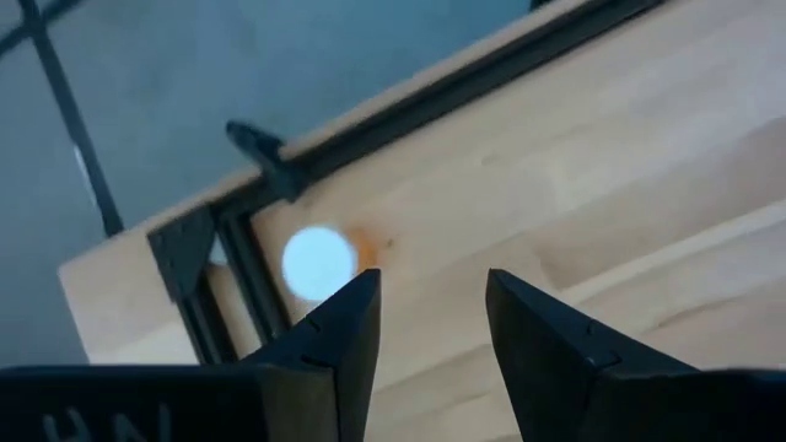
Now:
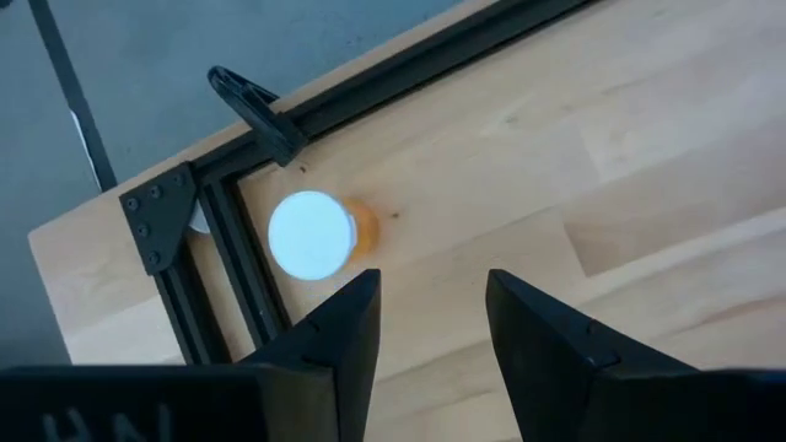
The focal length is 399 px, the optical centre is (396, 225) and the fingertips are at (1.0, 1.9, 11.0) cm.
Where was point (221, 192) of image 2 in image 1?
[237, 228]
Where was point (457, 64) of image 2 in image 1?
[441, 113]
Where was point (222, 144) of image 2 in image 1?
[237, 186]
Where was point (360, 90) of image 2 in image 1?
[359, 136]
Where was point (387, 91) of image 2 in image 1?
[382, 136]
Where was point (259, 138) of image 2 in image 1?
[269, 180]
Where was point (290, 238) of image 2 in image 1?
[301, 268]
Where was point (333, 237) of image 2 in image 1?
[337, 265]
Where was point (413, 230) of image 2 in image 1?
[406, 255]
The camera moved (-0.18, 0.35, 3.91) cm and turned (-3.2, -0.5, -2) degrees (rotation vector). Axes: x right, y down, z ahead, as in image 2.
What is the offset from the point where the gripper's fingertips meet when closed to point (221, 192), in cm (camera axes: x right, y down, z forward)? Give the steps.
In image 1: (237, 228)
Lens distortion: small
With the camera's turn undone = (237, 228) rotated by (3.2, 0.5, 2) degrees = (241, 200)
Disparity in x = 241 - 221 = 20 px
Pixels from centre = 241 - 396 = -155 px
Depth = (focal length × move right - pixels from centre × move ahead) / disparity = (399 × (-0.18) - (-155) × 3.91) / 20 = (-71.82 - (-606.05)) / 20 = 534.23 / 20 = 26.7 cm
Right of the camera = (x - centre x) × depth / focal length = (221 - 396) × 26.7 / 399 = -11.7 cm
Down from the camera = (y - centre y) × depth / focal length = (192 - 225) × 26.7 / 399 = -2.2 cm
Offset = (right, down, depth) - fingertips = (-11.7, -2.2, 26.7) - (1.0, 1.9, 11.0) = (-12.7, -4.1, 15.7) cm
Would closing now pinch that exact spot? no
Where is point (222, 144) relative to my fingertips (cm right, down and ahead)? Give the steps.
In image 1: (237, 186)
Lens distortion: small
With the camera's turn undone = (237, 186) rotated by (3.2, 0.5, 2) degrees = (242, 158)
Disparity in x = 242 - 222 = 20 px
Pixels from centre = 242 - 396 = -154 px
Depth = (focal length × move right - pixels from centre × move ahead) / disparity = (399 × (-0.18) - (-154) × 3.91) / 20 = (-71.82 - (-602.14)) / 20 = 530.32 / 20 = 26.5 cm
Right of the camera = (x - centre x) × depth / focal length = (222 - 396) × 26.5 / 399 = -11.6 cm
Down from the camera = (y - centre y) × depth / focal length = (144 - 225) × 26.5 / 399 = -5.4 cm
Offset = (right, down, depth) - fingertips = (-11.6, -5.4, 26.5) - (1.0, 1.9, 11.0) = (-12.6, -7.3, 15.5) cm
Would closing now pinch that exact spot? no
